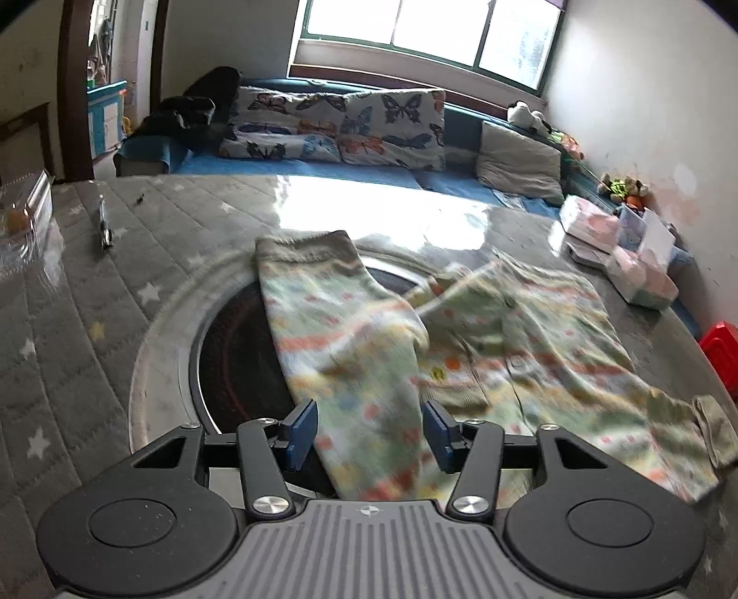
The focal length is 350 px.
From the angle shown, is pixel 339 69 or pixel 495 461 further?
pixel 339 69

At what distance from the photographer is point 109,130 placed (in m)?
2.079

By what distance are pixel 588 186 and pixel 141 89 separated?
4.231 metres

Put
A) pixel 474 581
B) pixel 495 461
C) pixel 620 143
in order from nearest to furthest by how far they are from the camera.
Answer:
pixel 474 581 → pixel 495 461 → pixel 620 143

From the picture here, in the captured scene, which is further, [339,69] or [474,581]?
[339,69]

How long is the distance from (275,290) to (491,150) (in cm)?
195.1

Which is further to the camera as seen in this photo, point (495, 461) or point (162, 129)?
point (162, 129)

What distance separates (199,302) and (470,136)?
6.519ft

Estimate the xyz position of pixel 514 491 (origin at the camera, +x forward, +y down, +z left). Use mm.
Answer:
(179, 103, -87)

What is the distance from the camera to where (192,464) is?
6.9 centimetres

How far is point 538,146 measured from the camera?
173.7 cm

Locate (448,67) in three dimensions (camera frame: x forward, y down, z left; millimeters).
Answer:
(2023, -1959, -583)

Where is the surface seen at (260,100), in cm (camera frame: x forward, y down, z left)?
(139.7, -113.1, 55.8)

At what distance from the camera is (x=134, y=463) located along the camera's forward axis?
0.064 metres

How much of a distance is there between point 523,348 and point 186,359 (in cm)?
27.2

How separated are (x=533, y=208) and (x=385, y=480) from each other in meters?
1.796

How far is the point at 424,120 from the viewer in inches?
62.96

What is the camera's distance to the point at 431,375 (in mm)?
249

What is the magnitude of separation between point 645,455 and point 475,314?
209 mm

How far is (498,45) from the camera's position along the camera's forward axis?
6.484 feet

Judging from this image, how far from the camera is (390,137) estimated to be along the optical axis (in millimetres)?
1608

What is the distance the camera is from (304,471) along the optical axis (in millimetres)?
183

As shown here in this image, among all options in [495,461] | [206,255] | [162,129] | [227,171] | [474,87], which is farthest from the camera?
[474,87]
